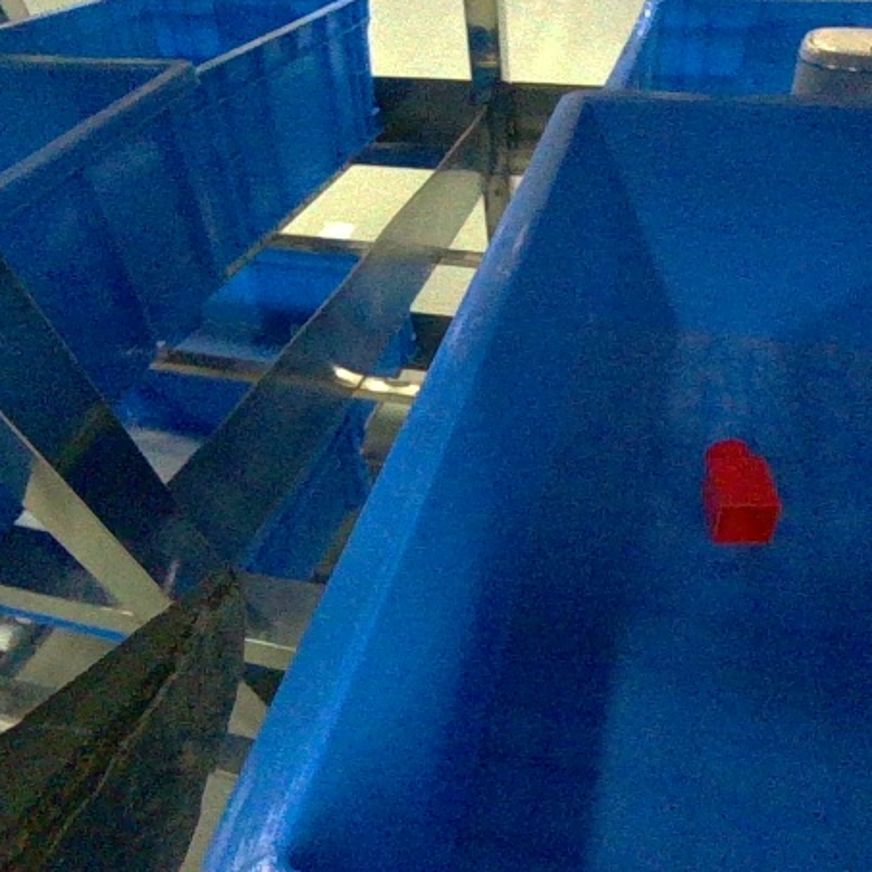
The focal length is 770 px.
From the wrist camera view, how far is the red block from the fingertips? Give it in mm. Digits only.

334

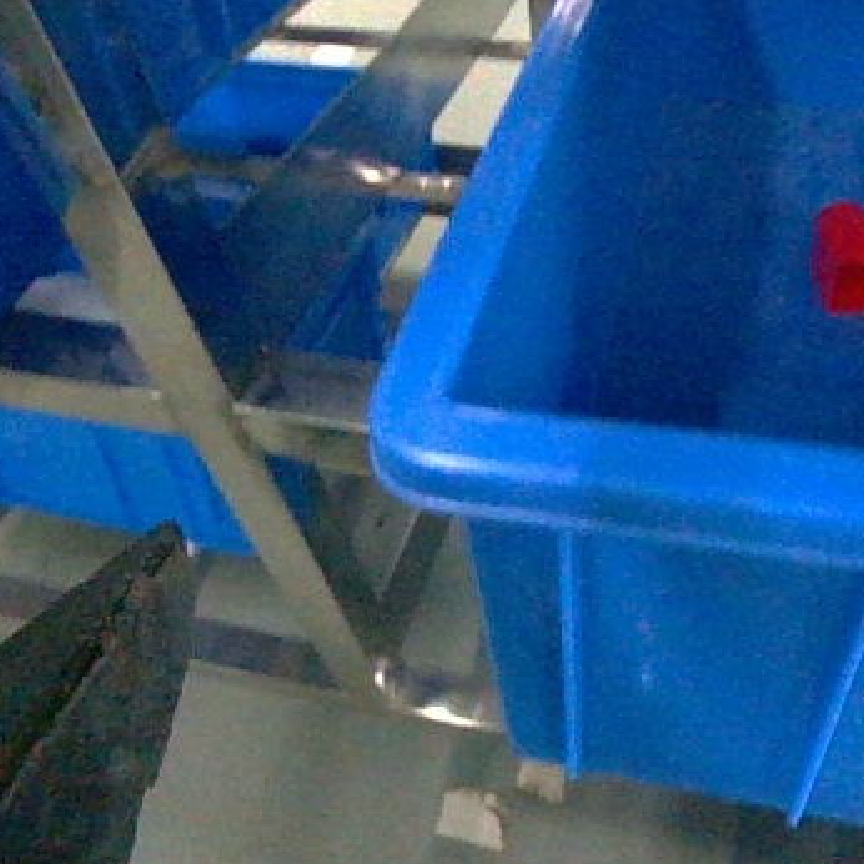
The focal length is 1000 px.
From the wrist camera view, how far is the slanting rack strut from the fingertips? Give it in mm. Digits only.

320

